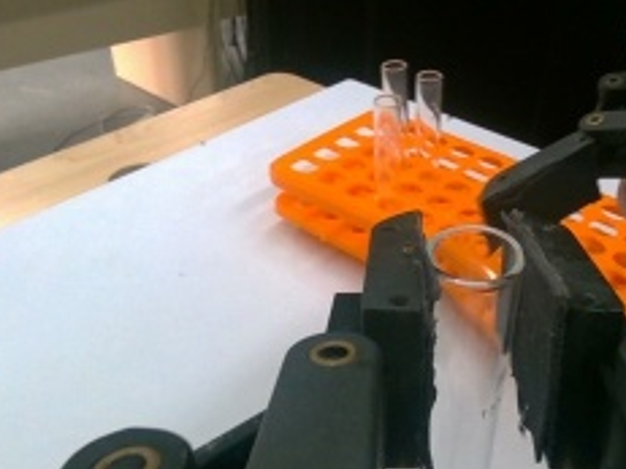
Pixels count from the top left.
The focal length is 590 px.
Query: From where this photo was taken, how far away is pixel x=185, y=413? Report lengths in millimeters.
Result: 293 mm
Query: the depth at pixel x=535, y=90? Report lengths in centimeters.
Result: 108.8 cm
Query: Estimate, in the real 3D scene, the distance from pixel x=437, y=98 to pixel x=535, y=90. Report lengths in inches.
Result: 33.3 in
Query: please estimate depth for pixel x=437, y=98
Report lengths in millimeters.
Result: 346 mm
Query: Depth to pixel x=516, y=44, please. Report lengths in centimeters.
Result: 108.9 cm
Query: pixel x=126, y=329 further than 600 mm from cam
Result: No
